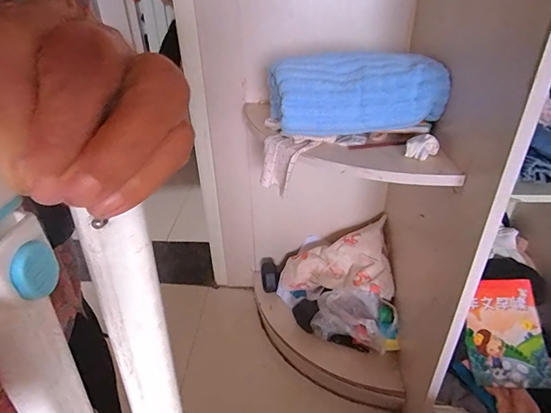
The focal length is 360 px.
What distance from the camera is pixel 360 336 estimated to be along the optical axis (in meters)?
1.081

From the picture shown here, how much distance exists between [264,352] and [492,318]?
0.779 meters

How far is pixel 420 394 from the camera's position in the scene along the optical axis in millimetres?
1080

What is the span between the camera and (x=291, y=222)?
1.413m

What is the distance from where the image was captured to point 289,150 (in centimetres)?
83.1

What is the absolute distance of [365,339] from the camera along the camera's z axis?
42.43 inches

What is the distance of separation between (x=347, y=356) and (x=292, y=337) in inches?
7.40

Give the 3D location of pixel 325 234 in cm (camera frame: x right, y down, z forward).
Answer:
(19.1, 10.6, 139.2)

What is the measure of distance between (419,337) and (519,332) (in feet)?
0.928

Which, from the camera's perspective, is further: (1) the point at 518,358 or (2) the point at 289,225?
(2) the point at 289,225

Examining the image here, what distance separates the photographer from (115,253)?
6.11 inches

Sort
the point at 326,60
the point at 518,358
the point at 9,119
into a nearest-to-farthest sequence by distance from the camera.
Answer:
the point at 9,119 < the point at 326,60 < the point at 518,358

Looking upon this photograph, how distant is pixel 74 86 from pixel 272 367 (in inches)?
55.41

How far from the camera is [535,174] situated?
0.752 metres

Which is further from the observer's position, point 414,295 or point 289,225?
point 289,225

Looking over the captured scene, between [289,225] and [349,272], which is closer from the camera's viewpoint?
[349,272]

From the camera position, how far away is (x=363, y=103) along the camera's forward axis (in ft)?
2.518

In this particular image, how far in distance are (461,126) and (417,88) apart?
0.143 meters

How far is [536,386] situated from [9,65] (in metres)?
1.373

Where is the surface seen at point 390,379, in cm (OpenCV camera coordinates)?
(34.8, 52.2, 112.8)

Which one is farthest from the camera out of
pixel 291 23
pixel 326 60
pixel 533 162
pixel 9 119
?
pixel 291 23

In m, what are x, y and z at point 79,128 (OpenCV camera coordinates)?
(-0.057, -0.023, 0.103)

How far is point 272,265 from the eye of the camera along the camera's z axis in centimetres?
142.2
